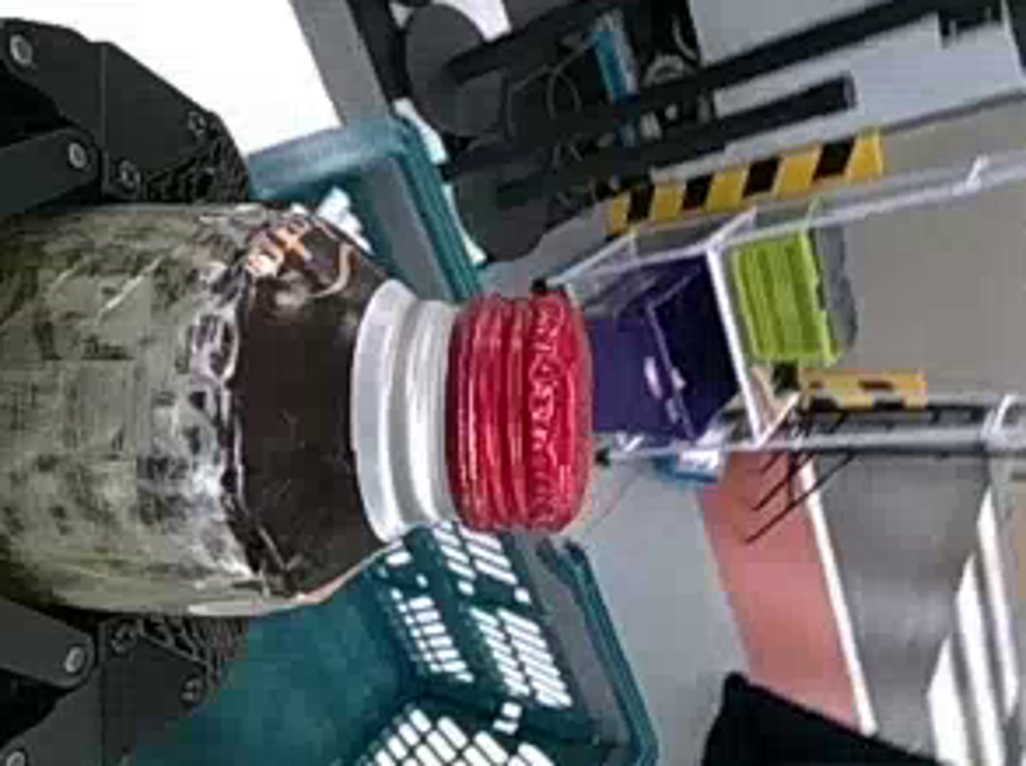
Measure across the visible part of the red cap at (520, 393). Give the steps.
Physical size ≈ 4.1 cm
Endpoints: (520, 299), (520, 529)
Size in the image = 529 - 299 = 230 px
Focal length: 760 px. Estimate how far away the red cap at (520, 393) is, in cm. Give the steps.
Distance from the camera = focal length · physical size / size in the image = 760 · 4.1 / 230 = 13.5 cm
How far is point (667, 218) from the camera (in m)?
2.19
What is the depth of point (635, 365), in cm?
181.5
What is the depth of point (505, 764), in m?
0.55
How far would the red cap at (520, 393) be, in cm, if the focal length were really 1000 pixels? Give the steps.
Distance from the camera = focal length · physical size / size in the image = 1000 · 4.1 / 230 = 17.8 cm
